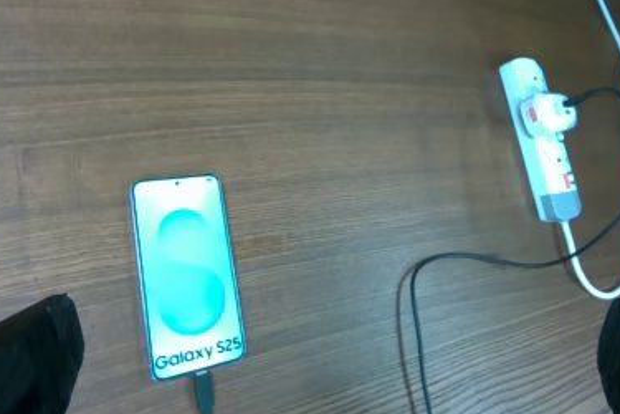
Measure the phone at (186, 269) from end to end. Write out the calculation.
True span ≈ 14.3 cm
Opposite edges: (173, 178), (200, 368)
Span in the image = √((200 - 173)² + (368 - 178)²) = 192 px
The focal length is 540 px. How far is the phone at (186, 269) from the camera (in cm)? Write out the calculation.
Distance from the camera = focal length · true span / span in the image = 540 · 14.3 / 192 = 40.2 cm
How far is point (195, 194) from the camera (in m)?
0.427
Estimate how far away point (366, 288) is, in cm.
48.9
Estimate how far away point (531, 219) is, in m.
0.631
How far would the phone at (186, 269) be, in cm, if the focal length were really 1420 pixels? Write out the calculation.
Distance from the camera = focal length · true span / span in the image = 1420 · 14.3 / 192 = 105.8 cm
